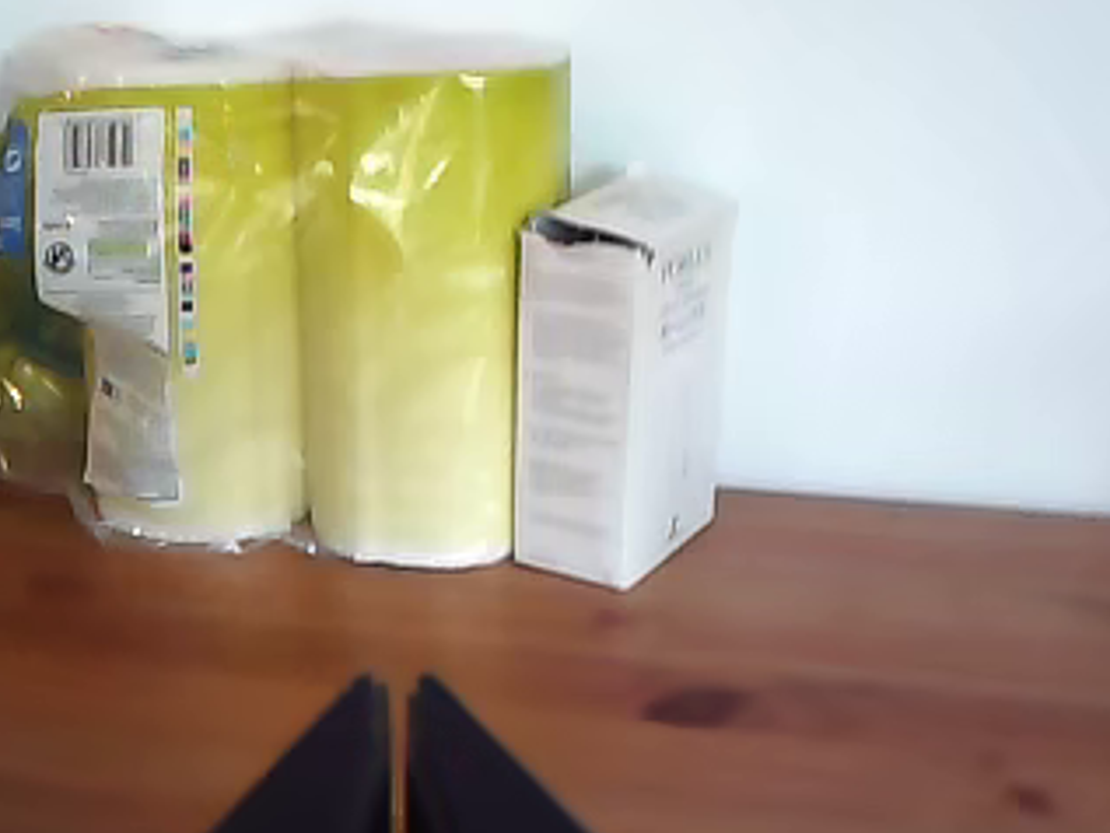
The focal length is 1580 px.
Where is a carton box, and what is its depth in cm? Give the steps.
Pixel: (621, 271)
Edge pixels: (602, 581), (632, 180)
Size in pixels = sqrt((632 - 602)^2 + (581 - 180)^2) = 402 px
Actual size ≈ 17.1 cm
Depth = focal length * actual size / size in pixels = 1580 * 17.1 / 402 = 67.2 cm
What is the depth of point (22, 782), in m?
0.522
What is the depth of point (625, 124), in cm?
71.3
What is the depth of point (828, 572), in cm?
66.7
